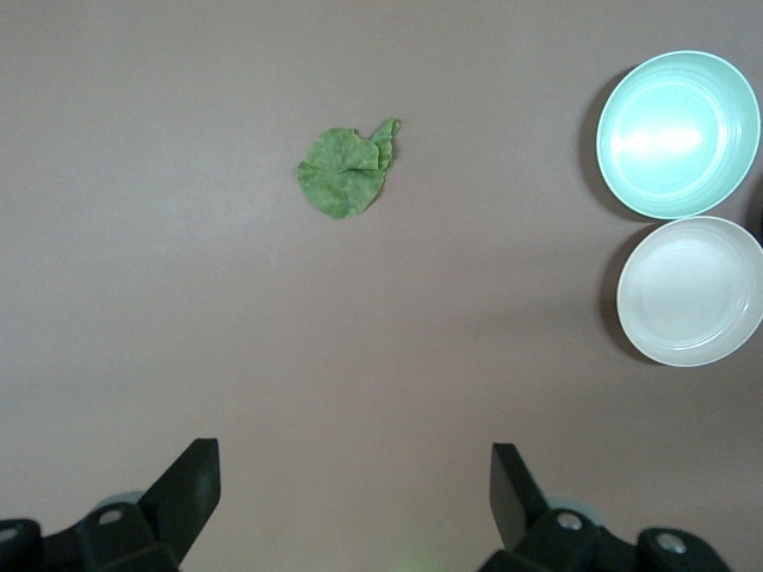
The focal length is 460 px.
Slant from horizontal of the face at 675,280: 0 degrees
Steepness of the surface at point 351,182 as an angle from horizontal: 13 degrees
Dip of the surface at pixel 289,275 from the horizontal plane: 0 degrees
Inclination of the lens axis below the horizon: 81 degrees
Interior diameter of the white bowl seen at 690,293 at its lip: 18 cm
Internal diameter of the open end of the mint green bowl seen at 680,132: 18 cm
